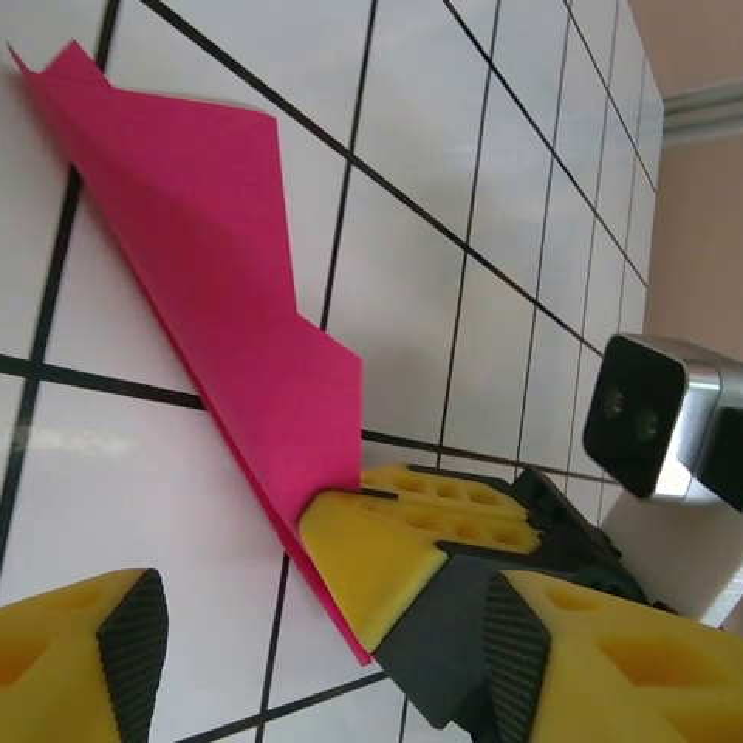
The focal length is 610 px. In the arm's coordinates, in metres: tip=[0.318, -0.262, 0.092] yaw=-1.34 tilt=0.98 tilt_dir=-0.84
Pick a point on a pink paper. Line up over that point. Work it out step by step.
Pink paper: pixel (183, 174)
Spot straight below the gripper: (48, 508)
Gap right in the picture ≈ 0.039 m
Gap up in the picture ≈ 0.085 m
Picture right, in the arm's axes = (cos(yaw), sin(yaw)) = (cos(-1.34), sin(-1.34)) = (0.229, -0.973)
Picture up, in the arm's axes = (-sin(yaw), cos(yaw)) = (0.973, 0.229)
Move = gap right × picture right + gap up × picture up = 0.039 × (0.229, -0.973) + 0.085 × (0.973, 0.229) = (0.092, -0.018) m
Goal = tip + move = (0.318, -0.262) + (0.092, -0.018) = (0.410, -0.280) m
Length of the move = √(0.092² + (-0.018)²) = 0.094 m
Already lined up (within 0.02 m)? 0.094 ≥ 0.02, so no
